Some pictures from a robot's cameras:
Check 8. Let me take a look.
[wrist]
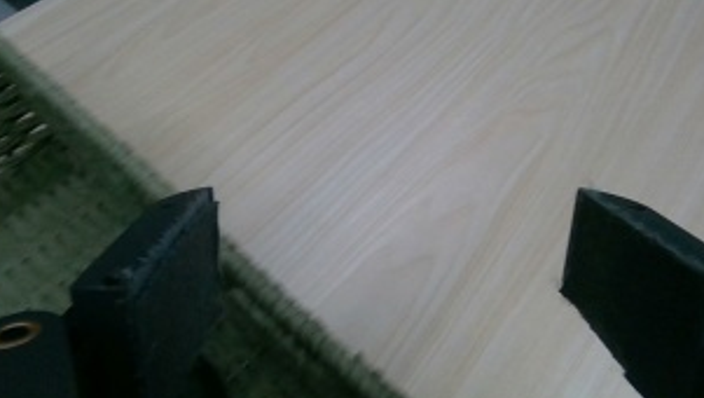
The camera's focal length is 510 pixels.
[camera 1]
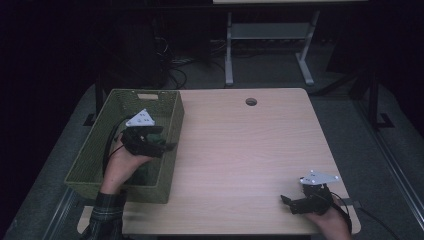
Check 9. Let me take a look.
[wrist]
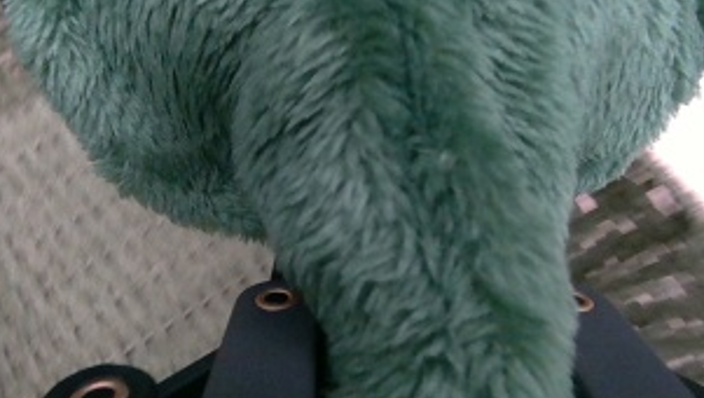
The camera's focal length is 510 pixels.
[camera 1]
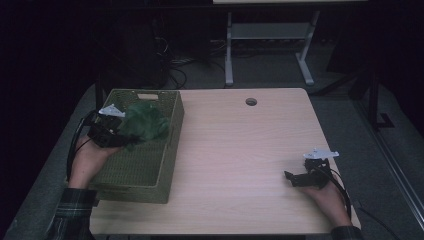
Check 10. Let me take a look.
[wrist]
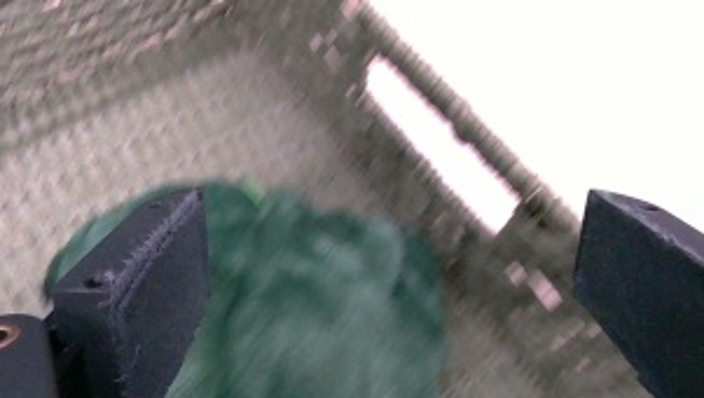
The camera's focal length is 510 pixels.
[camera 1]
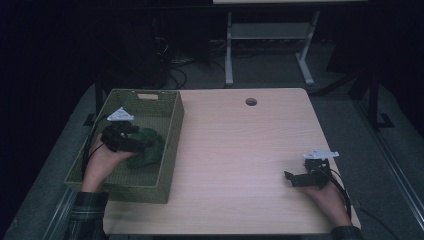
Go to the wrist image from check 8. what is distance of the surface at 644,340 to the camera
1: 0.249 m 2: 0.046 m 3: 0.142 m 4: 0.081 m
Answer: 4: 0.081 m
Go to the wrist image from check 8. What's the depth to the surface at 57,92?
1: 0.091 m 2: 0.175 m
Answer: 2: 0.175 m
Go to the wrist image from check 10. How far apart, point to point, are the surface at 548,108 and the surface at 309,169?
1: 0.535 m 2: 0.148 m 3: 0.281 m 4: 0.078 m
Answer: 2: 0.148 m
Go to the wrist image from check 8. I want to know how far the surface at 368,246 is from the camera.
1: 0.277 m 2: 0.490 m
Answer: 1: 0.277 m
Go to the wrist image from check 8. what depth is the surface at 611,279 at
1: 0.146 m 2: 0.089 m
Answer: 2: 0.089 m
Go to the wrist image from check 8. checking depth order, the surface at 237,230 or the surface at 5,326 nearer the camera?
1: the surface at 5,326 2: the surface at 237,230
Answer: 1: the surface at 5,326
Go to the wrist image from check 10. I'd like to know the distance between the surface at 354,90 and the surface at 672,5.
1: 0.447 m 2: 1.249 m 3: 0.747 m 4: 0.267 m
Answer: 4: 0.267 m
